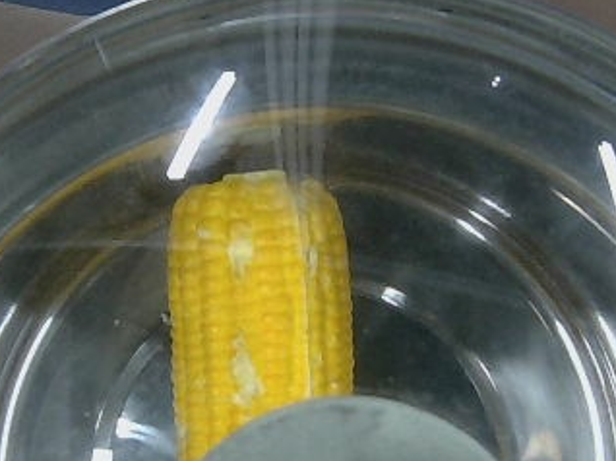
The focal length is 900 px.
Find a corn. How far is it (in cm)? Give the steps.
Pixel: (254, 310)
Edge pixels: (170, 325), (350, 314)
Span in pixels = √((350 − 170)² + (325 − 314)²) = 180 px
True span ≈ 4.9 cm
Depth = focal length × true span ÷ span in pixels = 900 × 4.9 ÷ 180 = 24.5 cm
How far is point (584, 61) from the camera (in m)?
0.20
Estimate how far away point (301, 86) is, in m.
0.21
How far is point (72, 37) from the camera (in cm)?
19.2
